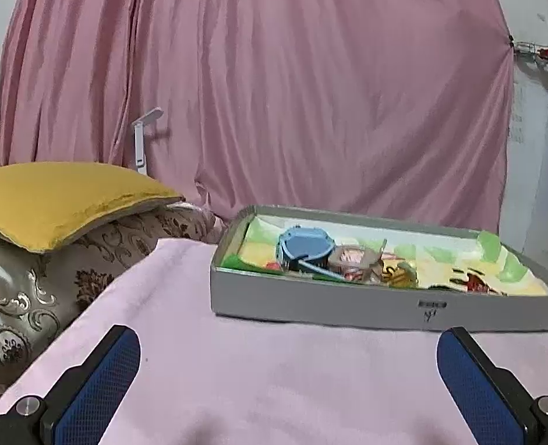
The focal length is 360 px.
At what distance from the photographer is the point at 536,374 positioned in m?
0.19

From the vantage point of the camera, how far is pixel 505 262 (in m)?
0.40

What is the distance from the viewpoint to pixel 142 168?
4.555 feet

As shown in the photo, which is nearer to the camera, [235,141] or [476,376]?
[476,376]

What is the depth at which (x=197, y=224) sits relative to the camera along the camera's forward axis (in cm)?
106.2

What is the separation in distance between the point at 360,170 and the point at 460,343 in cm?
132.6

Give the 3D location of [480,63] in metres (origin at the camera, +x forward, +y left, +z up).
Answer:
(1.175, -0.828, 0.651)

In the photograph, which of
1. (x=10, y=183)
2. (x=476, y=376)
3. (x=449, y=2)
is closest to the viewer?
(x=476, y=376)

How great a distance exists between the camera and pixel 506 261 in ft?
1.29

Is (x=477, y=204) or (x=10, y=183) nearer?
(x=10, y=183)

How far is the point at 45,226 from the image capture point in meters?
0.44

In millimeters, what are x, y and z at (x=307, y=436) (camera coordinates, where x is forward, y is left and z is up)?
(151, -15, -103)

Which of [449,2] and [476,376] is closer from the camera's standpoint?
[476,376]

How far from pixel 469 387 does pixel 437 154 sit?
139.5 cm

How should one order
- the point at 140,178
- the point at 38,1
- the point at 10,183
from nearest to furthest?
the point at 10,183 < the point at 140,178 < the point at 38,1

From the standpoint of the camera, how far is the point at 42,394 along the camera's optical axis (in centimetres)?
14.5

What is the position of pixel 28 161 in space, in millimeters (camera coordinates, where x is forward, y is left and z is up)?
(1506, 1260, 318)

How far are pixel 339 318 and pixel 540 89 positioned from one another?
162.0 cm

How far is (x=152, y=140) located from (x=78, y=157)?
38.8 cm

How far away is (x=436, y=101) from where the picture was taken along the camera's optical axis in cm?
123.8

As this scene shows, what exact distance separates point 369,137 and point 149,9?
108.0 cm

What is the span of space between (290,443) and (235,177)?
1.33m

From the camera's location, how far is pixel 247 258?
0.36 meters
